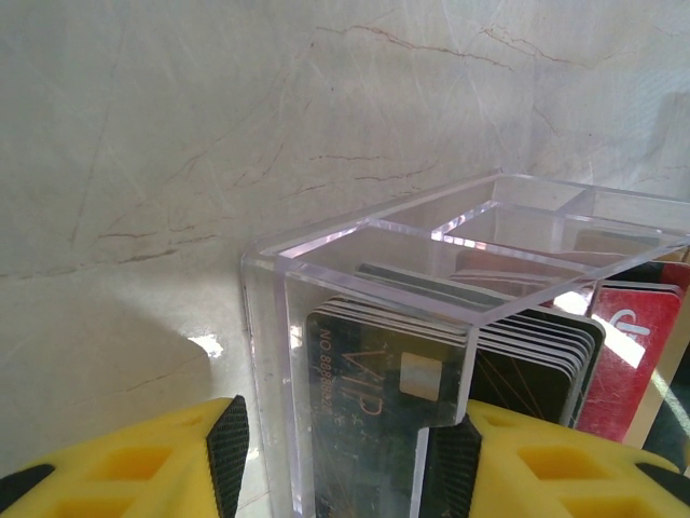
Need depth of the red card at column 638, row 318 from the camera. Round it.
4 inches

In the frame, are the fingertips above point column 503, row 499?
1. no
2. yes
2. yes

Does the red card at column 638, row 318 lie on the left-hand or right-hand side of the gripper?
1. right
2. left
1. right

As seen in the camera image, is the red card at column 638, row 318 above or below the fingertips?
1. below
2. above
2. above

